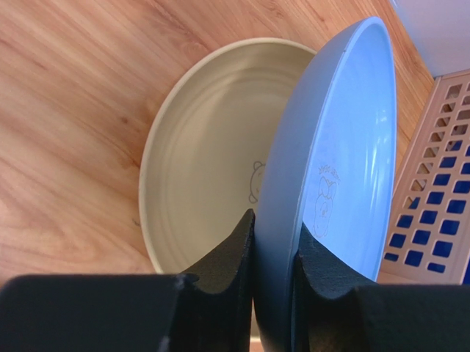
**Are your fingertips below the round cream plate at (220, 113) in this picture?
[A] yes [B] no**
[A]

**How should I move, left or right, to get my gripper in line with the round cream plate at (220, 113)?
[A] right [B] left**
[B]

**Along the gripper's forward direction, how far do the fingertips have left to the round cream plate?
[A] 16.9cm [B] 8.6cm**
[B]

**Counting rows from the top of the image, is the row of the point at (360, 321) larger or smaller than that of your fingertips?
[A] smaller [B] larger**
[B]

